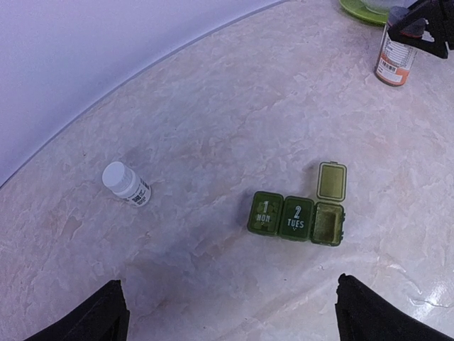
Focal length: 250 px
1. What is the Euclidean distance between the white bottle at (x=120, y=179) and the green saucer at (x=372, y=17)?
519 mm.
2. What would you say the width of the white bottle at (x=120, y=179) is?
31 mm.
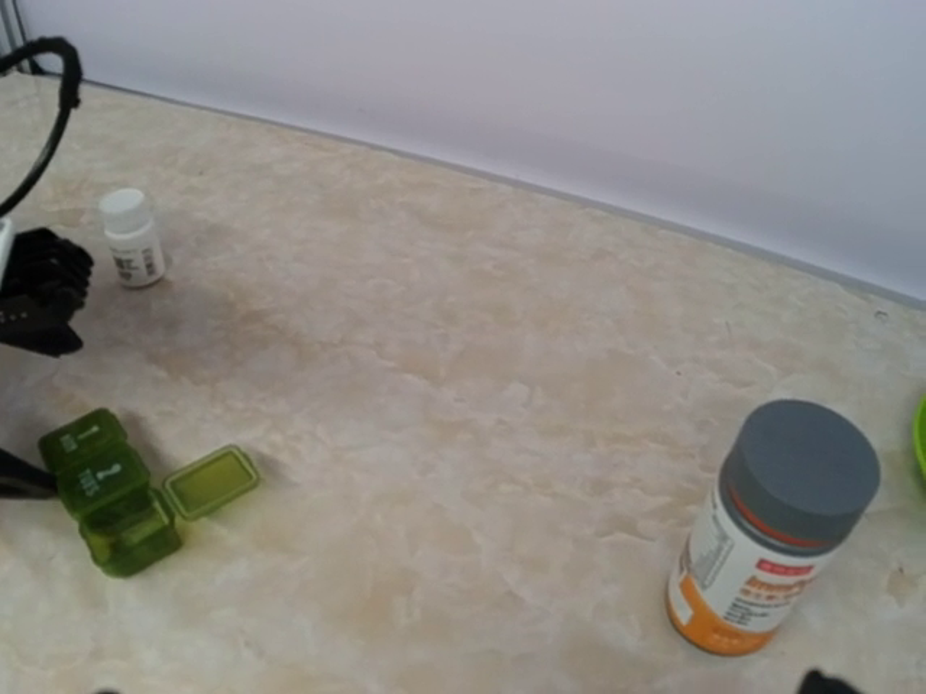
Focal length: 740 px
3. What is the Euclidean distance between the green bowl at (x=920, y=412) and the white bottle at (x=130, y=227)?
479 mm.
